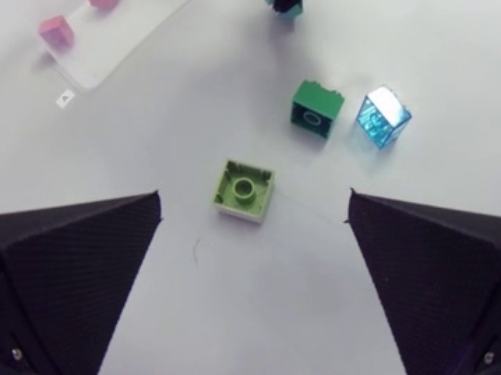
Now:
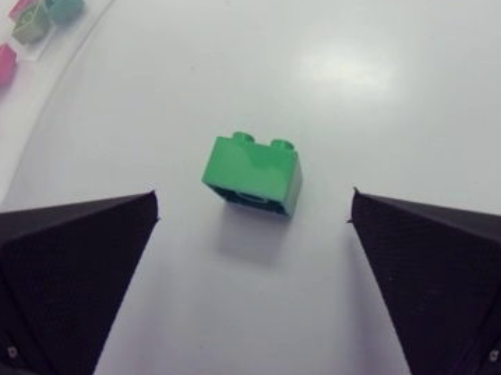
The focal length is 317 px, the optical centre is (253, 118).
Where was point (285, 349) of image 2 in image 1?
[307, 216]
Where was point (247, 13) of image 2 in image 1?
[321, 18]
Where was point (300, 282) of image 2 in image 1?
[324, 176]
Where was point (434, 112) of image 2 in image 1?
[420, 109]
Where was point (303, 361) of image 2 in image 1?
[316, 226]
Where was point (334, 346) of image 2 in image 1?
[336, 221]
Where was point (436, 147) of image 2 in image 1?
[415, 127]
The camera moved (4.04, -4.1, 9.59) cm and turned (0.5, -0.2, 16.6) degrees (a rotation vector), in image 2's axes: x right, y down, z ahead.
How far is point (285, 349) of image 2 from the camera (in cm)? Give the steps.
In image 1: (307, 216)
Lens distortion: too large to triangulate
Estimated depth ≈ 10.4 cm
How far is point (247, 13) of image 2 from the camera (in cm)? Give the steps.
In image 1: (321, 18)
Lens distortion: too large to triangulate
Estimated depth ≈ 19.5 cm
